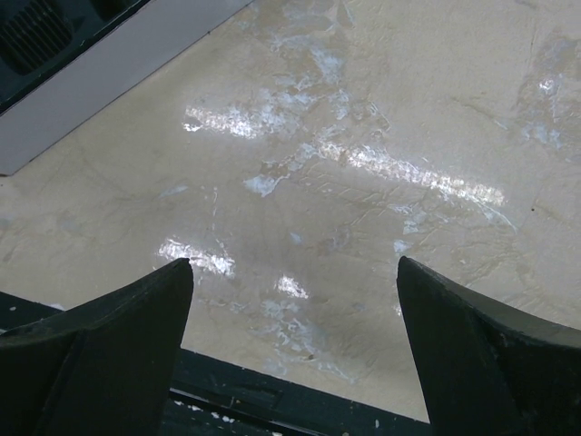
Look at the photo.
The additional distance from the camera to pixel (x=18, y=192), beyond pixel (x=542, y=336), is 9 in.
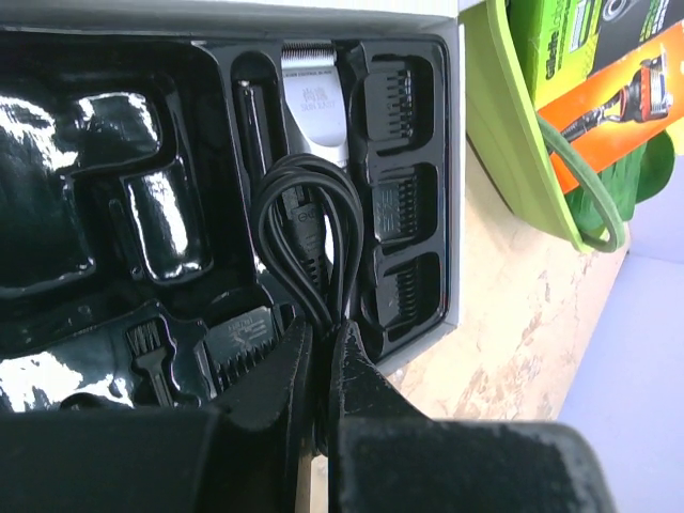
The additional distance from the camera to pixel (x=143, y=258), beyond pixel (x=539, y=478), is 6 in.
